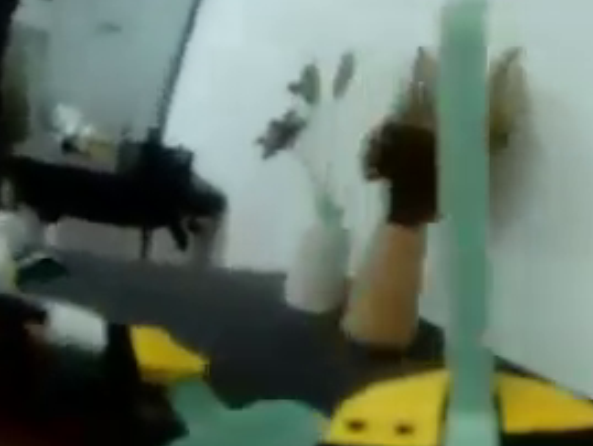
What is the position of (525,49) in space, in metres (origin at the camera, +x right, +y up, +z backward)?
(0.279, 0.218, -0.496)

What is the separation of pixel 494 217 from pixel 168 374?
439mm

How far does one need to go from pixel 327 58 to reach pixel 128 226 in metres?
0.738

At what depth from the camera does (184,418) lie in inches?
9.38

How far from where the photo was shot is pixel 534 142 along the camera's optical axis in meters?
0.481

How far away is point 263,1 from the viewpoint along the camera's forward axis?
1.358 meters

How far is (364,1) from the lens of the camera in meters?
0.844

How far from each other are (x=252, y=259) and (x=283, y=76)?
456 millimetres

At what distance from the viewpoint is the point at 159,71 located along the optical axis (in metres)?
2.237

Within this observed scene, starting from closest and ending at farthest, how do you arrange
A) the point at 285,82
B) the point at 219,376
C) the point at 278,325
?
the point at 219,376
the point at 278,325
the point at 285,82

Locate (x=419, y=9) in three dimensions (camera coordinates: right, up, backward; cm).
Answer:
(18.9, 35.2, -68.7)

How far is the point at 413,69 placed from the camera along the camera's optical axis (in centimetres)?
57.6

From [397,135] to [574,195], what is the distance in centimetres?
20.5

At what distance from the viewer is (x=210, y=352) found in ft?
1.415

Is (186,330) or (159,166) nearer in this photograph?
(186,330)

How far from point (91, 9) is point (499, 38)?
2.145 meters

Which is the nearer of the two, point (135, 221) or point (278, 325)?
point (278, 325)

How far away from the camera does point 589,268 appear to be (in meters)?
0.412

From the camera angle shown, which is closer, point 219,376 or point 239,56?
point 219,376

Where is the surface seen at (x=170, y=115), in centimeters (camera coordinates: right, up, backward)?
(-66.2, 49.7, -225.4)

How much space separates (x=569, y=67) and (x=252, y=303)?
18.90 inches

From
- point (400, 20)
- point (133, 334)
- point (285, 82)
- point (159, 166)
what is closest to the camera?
point (133, 334)

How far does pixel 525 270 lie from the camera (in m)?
0.486
